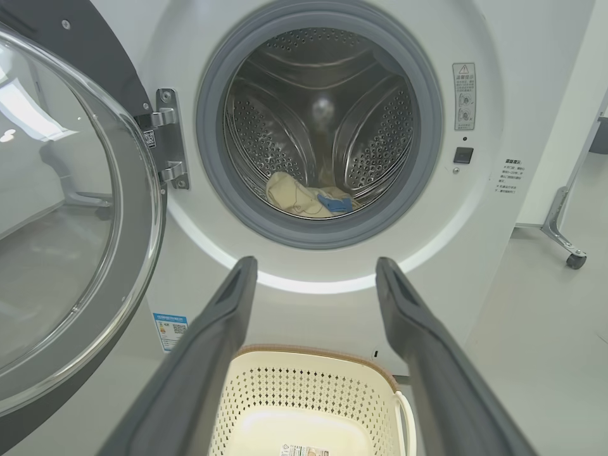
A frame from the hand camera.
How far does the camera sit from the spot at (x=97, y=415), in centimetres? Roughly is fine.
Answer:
Estimated at 56cm.
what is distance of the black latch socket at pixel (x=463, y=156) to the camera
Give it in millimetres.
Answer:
Approximately 399mm.
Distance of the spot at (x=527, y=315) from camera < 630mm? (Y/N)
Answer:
N
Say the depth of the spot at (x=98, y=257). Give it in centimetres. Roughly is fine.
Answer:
It's 33cm away.
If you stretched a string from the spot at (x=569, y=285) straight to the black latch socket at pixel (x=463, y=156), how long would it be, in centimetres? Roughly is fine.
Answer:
It comes to 85cm.
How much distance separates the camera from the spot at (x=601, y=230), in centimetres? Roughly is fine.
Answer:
About 125cm.
